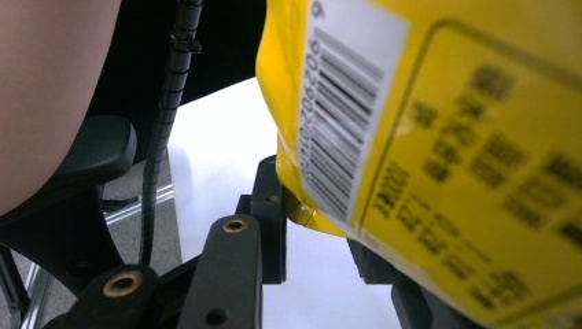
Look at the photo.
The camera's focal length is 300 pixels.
From where the camera sits, does the spot at (125, 151) lie nearer than the spot at (95, 259)?

yes

Which lies at a shorter distance from the camera: the spot at (133, 244) or the spot at (125, 144)?

spot at (125, 144)

which is deeper the spot at (269, 299) or the spot at (80, 210)

spot at (80, 210)

Distance from the spot at (133, 244) to the spot at (269, 299) (inches)? No need to be exact.

42

Tell me how far into the scene the spot at (272, 257) sits, measured from the camera. Answer in inches. No need to be exact.

4

